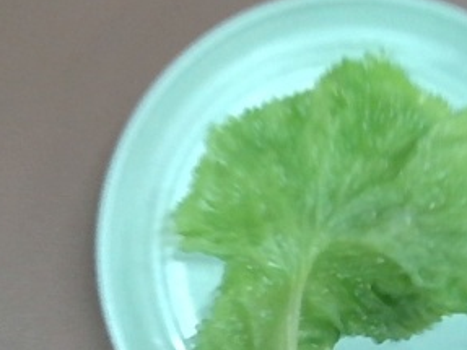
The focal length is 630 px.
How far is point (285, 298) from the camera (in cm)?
22.7
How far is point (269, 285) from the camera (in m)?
0.230
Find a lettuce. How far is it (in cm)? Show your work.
Position in the image: (355, 202)
Opposite edges: (205, 152), (407, 338)
Size in the image = sqrt((407 - 205)^2 + (338 - 152)^2) = 275 px
True size ≈ 10.4 cm
Depth = focal length * true size / size in the image = 630 * 10.4 / 275 = 23.8 cm
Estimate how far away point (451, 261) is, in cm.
22.4
